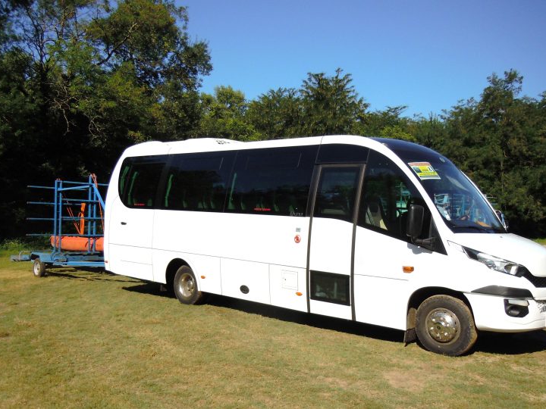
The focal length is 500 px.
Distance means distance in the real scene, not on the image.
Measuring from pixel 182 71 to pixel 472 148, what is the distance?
2181cm

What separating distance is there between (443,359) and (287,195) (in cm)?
355

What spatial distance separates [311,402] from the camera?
5218 mm

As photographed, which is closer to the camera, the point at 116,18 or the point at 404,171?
the point at 404,171

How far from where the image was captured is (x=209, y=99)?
49.3m

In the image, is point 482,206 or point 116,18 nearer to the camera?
point 482,206

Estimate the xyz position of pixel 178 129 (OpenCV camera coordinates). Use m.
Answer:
(-6.07, -4.80, 32.45)

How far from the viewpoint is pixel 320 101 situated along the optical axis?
29.4m

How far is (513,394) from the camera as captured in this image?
5.43 metres

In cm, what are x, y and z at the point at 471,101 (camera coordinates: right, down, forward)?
(1326, -687, 3373)

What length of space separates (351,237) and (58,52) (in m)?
20.7

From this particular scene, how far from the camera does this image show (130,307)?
404 inches

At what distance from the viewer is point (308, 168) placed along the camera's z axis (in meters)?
8.45

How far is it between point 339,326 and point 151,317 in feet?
11.2

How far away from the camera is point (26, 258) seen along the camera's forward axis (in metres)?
15.3

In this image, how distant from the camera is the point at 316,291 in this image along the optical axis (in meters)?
8.00

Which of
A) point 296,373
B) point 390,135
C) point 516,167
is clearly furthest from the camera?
point 390,135

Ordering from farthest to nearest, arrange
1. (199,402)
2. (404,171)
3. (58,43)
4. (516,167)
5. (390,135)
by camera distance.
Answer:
(390,135) > (516,167) > (58,43) > (404,171) > (199,402)

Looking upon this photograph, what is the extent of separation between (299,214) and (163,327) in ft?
9.74

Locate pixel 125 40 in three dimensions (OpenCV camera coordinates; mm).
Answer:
(-9289, -10341, 31811)

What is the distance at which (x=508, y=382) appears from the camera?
584cm

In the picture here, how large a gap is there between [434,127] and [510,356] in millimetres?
29415

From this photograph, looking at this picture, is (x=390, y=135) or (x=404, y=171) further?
(x=390, y=135)
